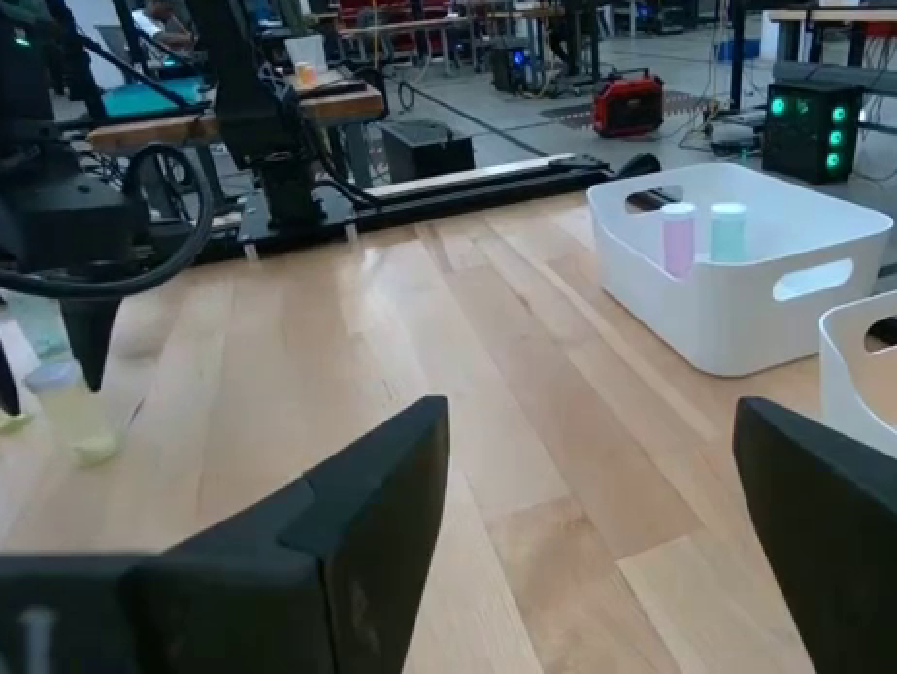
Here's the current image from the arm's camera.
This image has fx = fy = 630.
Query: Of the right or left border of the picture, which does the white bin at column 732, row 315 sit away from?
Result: left
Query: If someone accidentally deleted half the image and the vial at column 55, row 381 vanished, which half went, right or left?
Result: left
